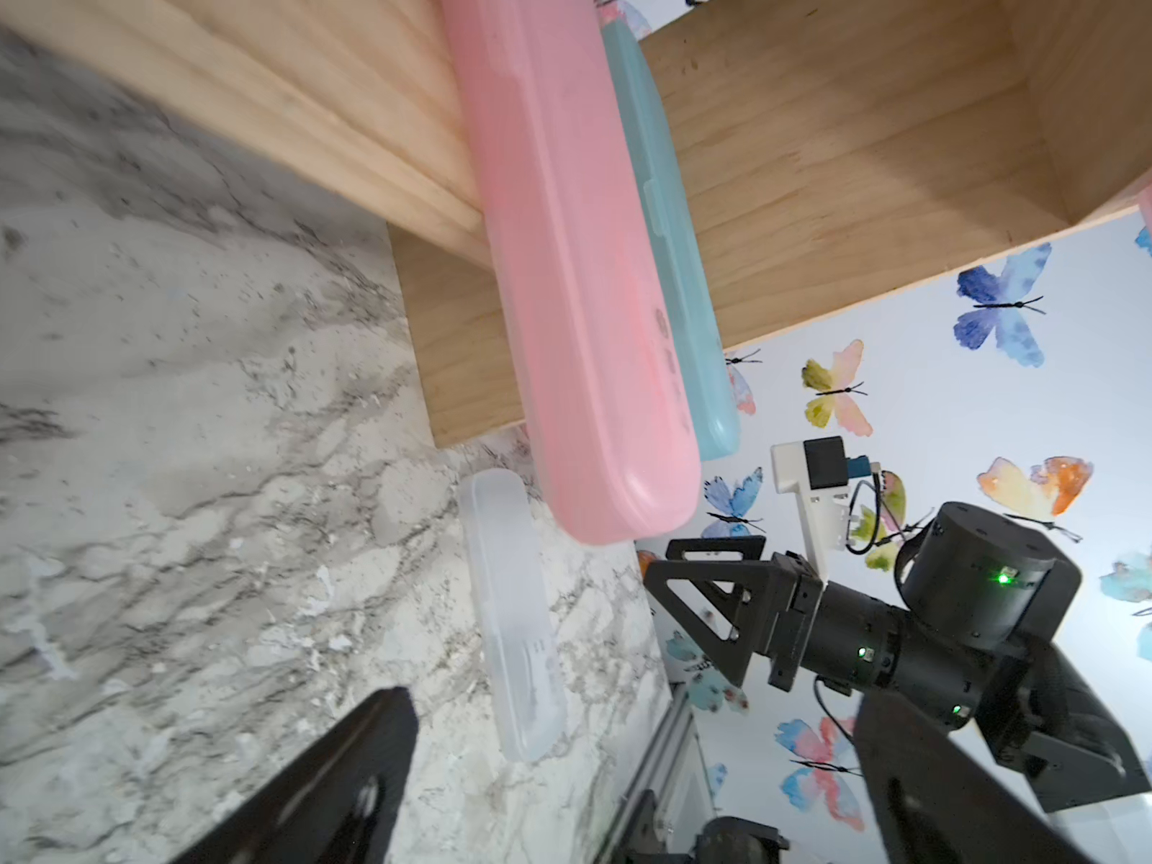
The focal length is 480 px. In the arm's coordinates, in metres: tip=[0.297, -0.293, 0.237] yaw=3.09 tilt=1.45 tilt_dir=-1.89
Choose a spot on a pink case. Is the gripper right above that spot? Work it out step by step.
Pink case: at (610, 430)
Going straight down, the gripper lands at: (17, 827)
Error right in the picture ≈ -0.032 m (measured in the arm's xy plane; from this camera angle, the point appears right of the landing spot)
Error up in the picture ≈ 0.041 m
Picture right, in the arm's axes = (cos(yaw), sin(yaw)) = (cos(3.09), sin(3.09)) = (-0.999, 0.052)
Picture up, in the arm's axes = (-sin(yaw), cos(yaw)) = (-0.052, -0.999)
Move = error right × picture right + error up × picture up = -0.032 × (-0.999, 0.052) + 0.041 × (-0.052, -0.999) = (0.030, -0.043) m
New position = tip + move = (0.297, -0.293) + (0.030, -0.043) = (0.327, -0.336) m
Length of the move = √(0.030² + (-0.043)²) = 0.052 m
Lined up (within 0.02 m)? 0.052 ≥ 0.02, so no
